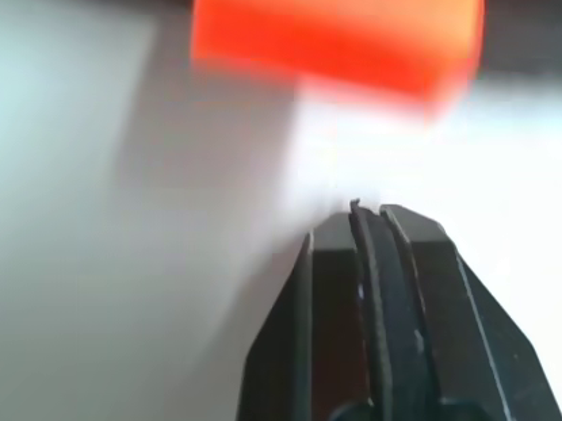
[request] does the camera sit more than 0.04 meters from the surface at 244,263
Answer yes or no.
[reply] Yes
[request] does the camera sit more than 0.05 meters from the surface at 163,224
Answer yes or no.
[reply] Yes
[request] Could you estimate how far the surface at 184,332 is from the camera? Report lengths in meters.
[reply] Roughly 0.094 meters
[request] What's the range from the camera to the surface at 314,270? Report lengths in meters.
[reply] Roughly 0.071 meters
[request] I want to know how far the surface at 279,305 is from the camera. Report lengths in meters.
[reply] Roughly 0.069 meters
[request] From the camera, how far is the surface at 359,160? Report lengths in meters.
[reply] Roughly 0.105 meters
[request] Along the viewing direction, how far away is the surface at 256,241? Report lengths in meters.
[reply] Roughly 0.099 meters
